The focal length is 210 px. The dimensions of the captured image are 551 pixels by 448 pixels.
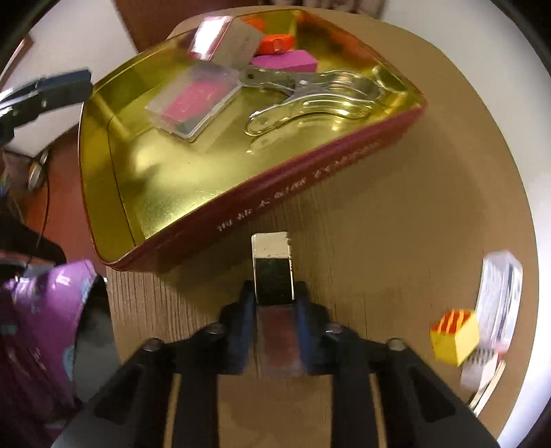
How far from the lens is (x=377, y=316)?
14.8cm

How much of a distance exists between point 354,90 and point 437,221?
16.4 centimetres

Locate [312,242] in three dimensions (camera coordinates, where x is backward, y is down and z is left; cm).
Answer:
(-16.5, 0.6, -2.9)

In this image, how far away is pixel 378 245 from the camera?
0.543 feet

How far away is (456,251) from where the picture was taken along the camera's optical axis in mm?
167

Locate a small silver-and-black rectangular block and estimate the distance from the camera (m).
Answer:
(273, 272), 0.114 m

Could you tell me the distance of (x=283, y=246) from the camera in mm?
119

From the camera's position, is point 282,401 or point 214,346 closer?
point 214,346

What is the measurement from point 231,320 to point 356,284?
0.356 ft

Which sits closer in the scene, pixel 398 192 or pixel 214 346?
pixel 214 346

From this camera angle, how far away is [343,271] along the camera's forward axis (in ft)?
0.519

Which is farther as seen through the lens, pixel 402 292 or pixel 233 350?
pixel 402 292

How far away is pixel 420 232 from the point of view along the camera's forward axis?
17.1 centimetres

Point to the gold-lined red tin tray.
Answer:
(276,196)

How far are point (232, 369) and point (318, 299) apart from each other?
9.9cm

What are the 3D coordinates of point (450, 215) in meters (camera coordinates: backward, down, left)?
(-0.179, -0.022, -0.198)

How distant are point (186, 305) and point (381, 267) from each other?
15.9 cm

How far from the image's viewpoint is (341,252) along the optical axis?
0.164 meters

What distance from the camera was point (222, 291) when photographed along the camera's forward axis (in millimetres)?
148
